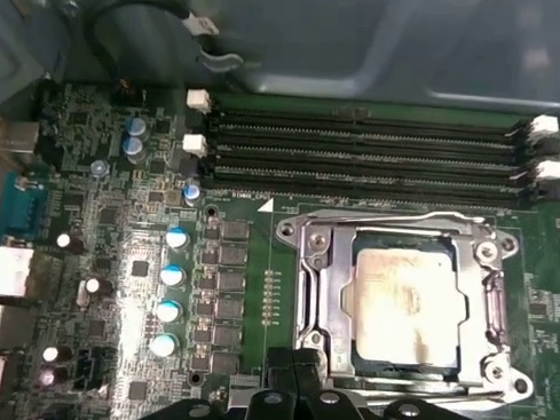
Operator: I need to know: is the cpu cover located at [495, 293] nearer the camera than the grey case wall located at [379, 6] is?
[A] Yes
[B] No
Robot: B
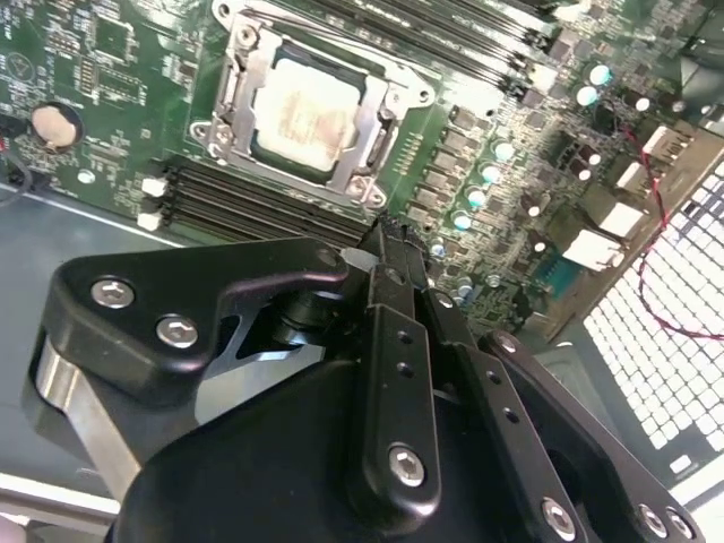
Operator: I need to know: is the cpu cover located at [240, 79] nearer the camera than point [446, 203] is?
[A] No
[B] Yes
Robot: B
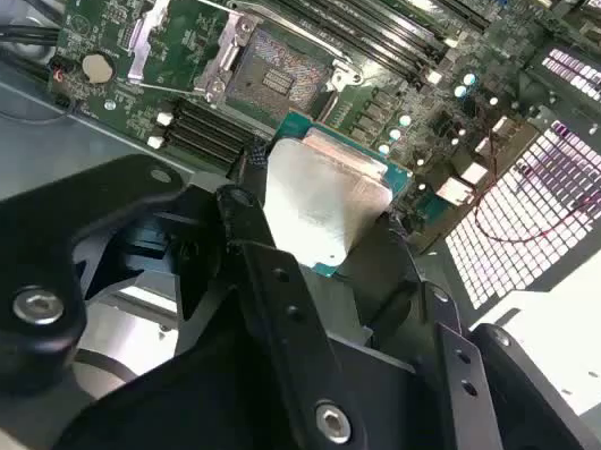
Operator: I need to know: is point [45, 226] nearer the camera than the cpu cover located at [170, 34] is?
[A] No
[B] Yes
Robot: B
